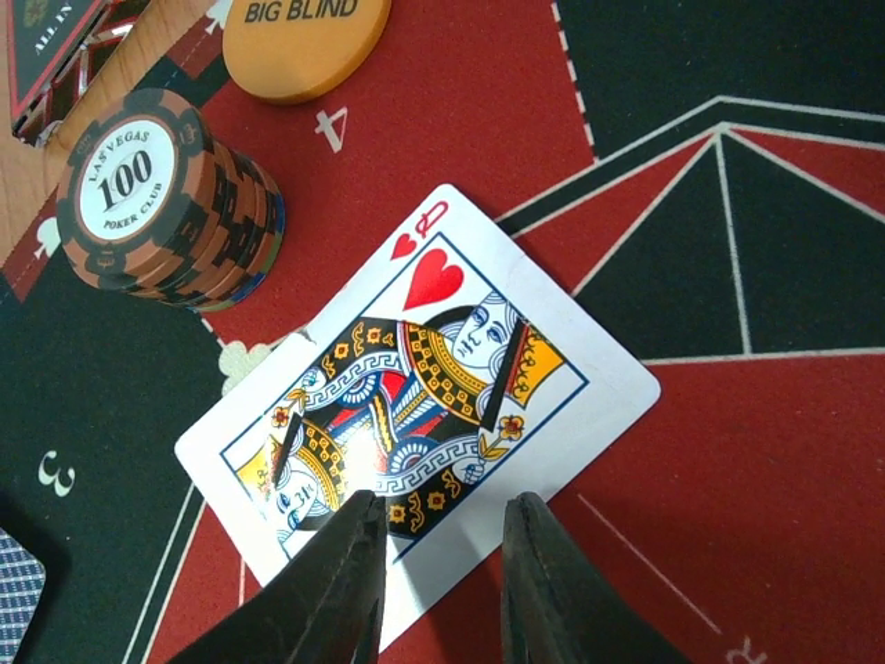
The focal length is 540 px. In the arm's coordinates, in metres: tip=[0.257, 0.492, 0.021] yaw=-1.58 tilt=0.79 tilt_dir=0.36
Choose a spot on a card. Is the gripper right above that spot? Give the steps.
Card: pixel (452, 386)
Going straight down, the gripper lands at: (460, 511)
Offset right in the image ≈ -0.001 m
Offset up in the image ≈ 0.023 m
Image right, in the arm's axes = (cos(yaw), sin(yaw)) = (cos(-1.58), sin(-1.58)) = (-0.009, -1.000)
Image up, in the arm's axes = (-sin(yaw), cos(yaw)) = (1.000, -0.009)
Move = offset right · image right + offset up · image up = -0.001 · (-0.009, -1.000) + 0.023 · (1.000, -0.009) = (0.023, 0.001) m
Goal = tip + move = (0.257, 0.492) + (0.023, 0.001) = (0.280, 0.493) m
Distance to move = √(0.023² + 0.001²) = 0.023 m
Lined up (within 0.02 m)? 0.023 ≥ 0.02, so no
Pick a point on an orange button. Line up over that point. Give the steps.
Orange button: pixel (291, 49)
Going straight down, the gripper lands at: (460, 511)
Offset right in the image ≈ -0.042 m
Offset up in the image ≈ 0.110 m
Image right, in the arm's axes = (cos(yaw), sin(yaw)) = (cos(-1.58), sin(-1.58)) = (-0.009, -1.000)
Image up, in the arm's axes = (-sin(yaw), cos(yaw)) = (1.000, -0.009)
Move = offset right · image right + offset up · image up = -0.042 · (-0.009, -1.000) + 0.110 · (1.000, -0.009) = (0.110, 0.041) m
Goal = tip + move = (0.257, 0.492) + (0.110, 0.041) = (0.367, 0.533) m
Distance to move = √(0.110² + 0.041²) = 0.117 m
Lined up to begin with (within 0.02 m)? 0.117 ≥ 0.02, so no
